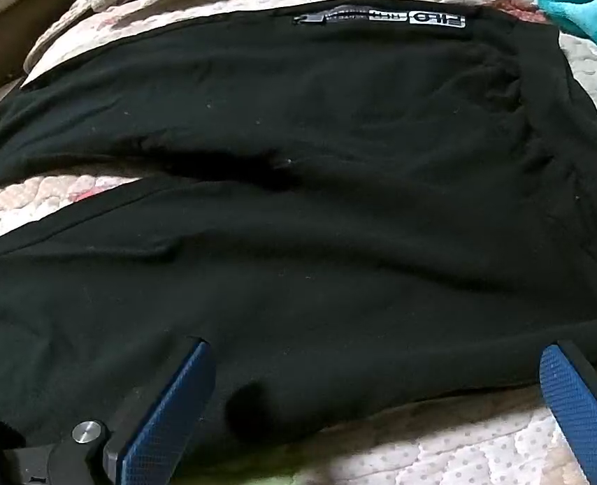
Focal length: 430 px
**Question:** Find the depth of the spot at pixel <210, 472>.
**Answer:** around 14.4 cm

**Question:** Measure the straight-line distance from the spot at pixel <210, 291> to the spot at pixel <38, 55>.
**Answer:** around 51.5 cm

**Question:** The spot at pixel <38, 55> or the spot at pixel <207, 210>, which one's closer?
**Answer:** the spot at pixel <207, 210>

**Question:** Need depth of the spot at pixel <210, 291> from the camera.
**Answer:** around 18.6 cm

